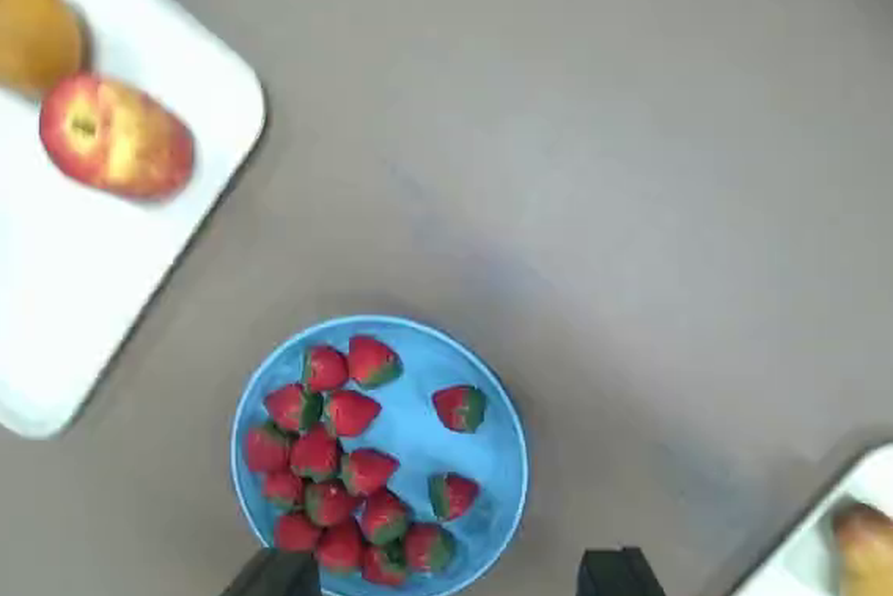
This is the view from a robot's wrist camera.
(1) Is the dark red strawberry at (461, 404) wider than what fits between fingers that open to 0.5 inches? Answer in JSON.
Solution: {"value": true}
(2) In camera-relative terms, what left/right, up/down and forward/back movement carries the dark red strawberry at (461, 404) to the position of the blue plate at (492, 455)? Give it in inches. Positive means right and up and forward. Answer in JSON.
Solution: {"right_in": 0.8, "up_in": -1.4, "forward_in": 1.2}
